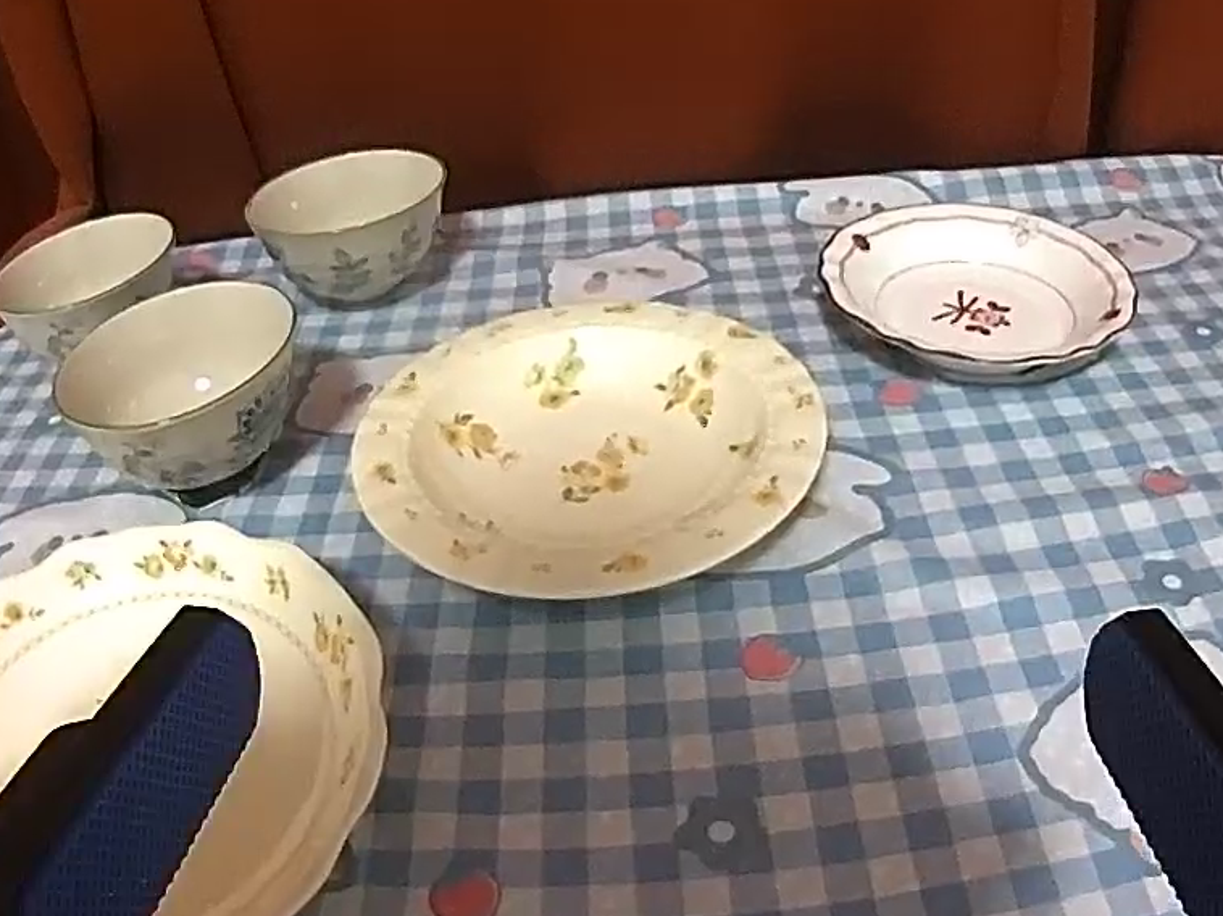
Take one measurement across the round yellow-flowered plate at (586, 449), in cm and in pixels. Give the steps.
True size ≈ 19.9 cm
Opposite edges: (352, 452), (825, 452)
Apparent size = 825 − 352 = 473 px
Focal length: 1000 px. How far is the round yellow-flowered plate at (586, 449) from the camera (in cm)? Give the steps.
Depth = focal length × true size ÷ apparent size = 1000 × 19.9 ÷ 473 = 42.1 cm
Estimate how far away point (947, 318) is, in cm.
52.8
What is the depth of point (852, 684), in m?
0.336
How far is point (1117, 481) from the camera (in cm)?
41.6
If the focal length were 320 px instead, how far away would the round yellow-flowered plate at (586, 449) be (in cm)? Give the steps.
Depth = focal length × true size ÷ apparent size = 320 × 19.9 ÷ 473 = 13.5 cm
